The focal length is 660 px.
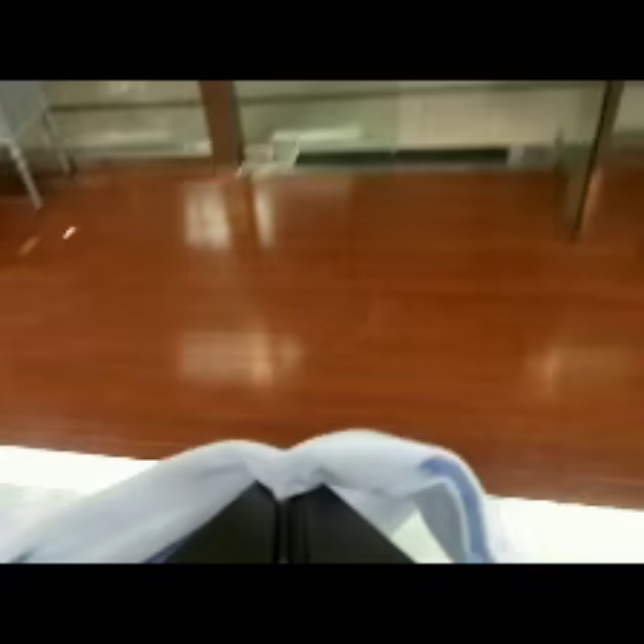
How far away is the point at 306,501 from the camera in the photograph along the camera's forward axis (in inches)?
6.62

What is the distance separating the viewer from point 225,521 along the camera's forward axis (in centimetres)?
15.1

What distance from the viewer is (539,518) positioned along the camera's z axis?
2.396ft

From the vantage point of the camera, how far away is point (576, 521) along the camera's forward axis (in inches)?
28.45

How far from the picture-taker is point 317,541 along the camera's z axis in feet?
0.477

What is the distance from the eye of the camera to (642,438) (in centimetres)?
82.5

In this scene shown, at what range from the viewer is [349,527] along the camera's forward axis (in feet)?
0.487
